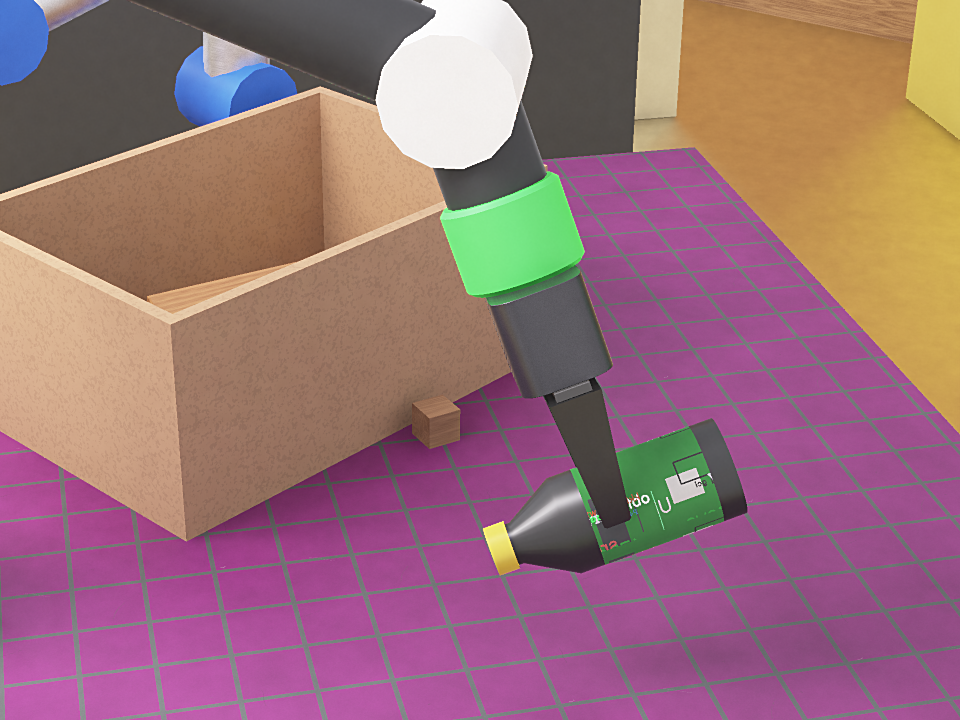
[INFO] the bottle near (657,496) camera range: 109 centimeters
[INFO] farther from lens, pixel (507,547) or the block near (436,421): the block near (436,421)
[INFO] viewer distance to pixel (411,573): 127 centimeters
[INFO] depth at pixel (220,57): 161 centimeters
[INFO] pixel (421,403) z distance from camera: 142 centimeters
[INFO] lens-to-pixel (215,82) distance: 162 centimeters
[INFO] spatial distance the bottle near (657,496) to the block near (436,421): 35 centimeters
